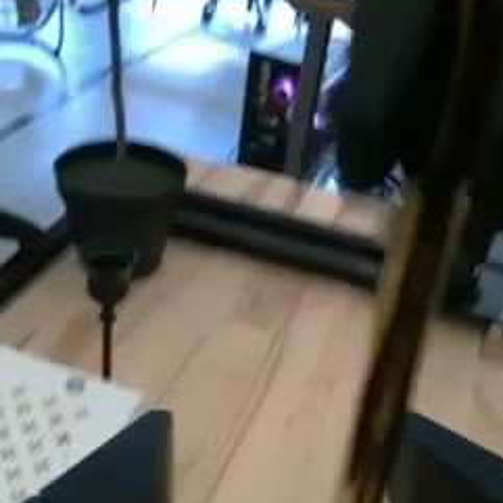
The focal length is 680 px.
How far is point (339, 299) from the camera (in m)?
0.691
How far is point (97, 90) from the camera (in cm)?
349.8
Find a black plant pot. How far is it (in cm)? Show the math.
Location: (117, 195)
Edge pixels: (56, 184), (170, 219)
Size in pixels = √((170 - 56)² + (219 - 184)²) = 119 px
Physical size ≈ 10.8 cm
Distance from the camera = focal length · physical size / size in pixels = 680 · 10.8 / 119 = 61.7 cm
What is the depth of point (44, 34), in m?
4.015
